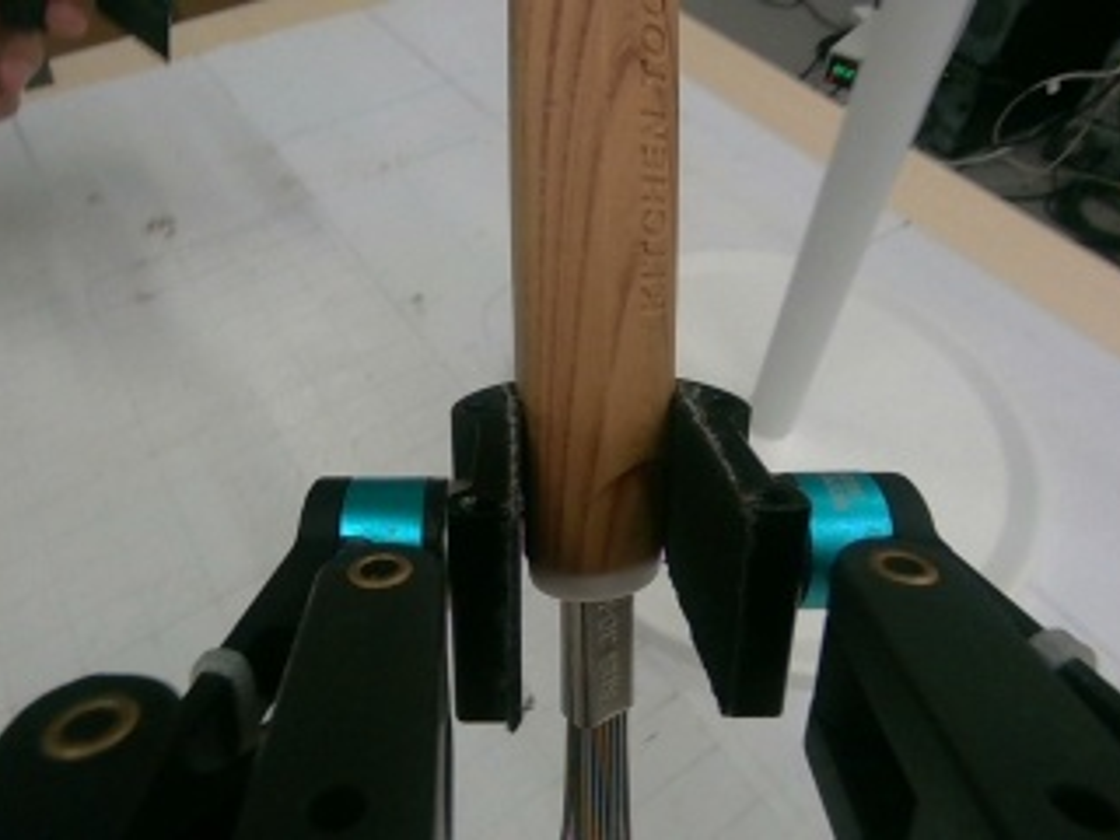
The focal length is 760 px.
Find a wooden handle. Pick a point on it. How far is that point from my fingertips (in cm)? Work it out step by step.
Where the fingertips would meet: pixel (573, 463), depth: about 11.2 cm
Wooden handle: pixel (593, 47), depth: about 8.4 cm
Forward = object depth - fingertip depth = 8.4 - 11.2 = -2.8 cm
Right of the fingertips: about 0.0 cm
Down from the fingertips: about -4.8 cm
Straight-line distance = sqrt(forward^2 + right^2 + down^2) = sqrt((-2.8)^2 + 0.0^2 + (-4.8)^2) = 5.6 cm
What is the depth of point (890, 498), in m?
0.08
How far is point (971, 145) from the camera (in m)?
1.50
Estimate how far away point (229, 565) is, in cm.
28.2
